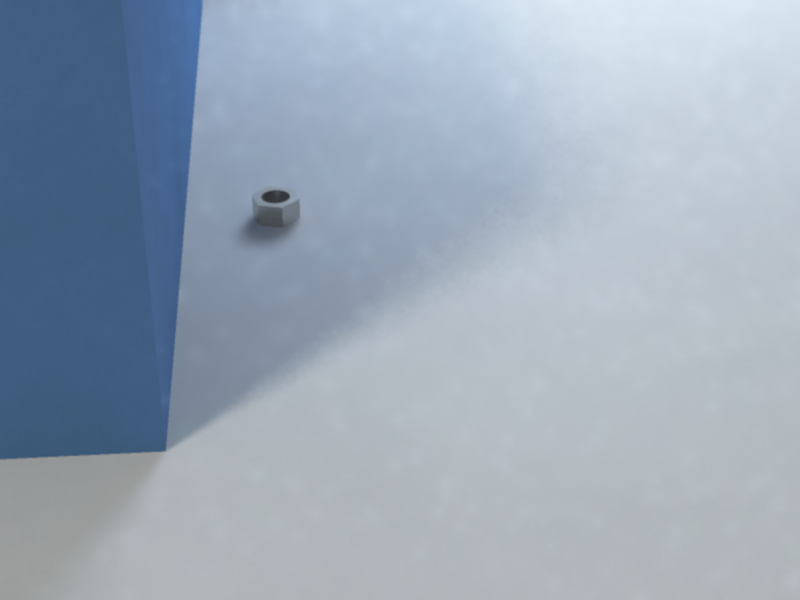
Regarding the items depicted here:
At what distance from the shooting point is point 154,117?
0.366 meters

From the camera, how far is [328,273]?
430 mm

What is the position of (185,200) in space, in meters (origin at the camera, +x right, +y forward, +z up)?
(-0.066, 0.463, 0.030)

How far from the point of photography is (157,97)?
377 mm

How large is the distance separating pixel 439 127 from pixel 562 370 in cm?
15.0

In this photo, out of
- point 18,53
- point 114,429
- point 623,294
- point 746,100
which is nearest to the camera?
point 18,53

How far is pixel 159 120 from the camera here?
380 millimetres

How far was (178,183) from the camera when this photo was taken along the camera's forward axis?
1.432 feet

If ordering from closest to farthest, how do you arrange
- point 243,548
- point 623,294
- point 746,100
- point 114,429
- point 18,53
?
point 18,53, point 243,548, point 114,429, point 623,294, point 746,100

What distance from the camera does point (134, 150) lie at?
1.042 feet

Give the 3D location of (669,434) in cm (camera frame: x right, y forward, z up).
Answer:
(6.5, 36.5, -3.2)

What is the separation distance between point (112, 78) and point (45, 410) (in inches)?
3.34

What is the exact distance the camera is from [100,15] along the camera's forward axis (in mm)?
302

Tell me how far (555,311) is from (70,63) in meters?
0.160

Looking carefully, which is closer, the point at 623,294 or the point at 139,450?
the point at 139,450

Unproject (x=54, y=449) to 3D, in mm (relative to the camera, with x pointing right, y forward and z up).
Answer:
(-81, 356, -35)

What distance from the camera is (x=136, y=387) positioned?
34.9 cm

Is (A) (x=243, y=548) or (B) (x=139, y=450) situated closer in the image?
(A) (x=243, y=548)

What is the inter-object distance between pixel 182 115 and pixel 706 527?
8.49 inches

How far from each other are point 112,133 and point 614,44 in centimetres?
30.4

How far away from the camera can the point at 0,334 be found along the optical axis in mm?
338

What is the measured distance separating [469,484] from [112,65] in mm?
124
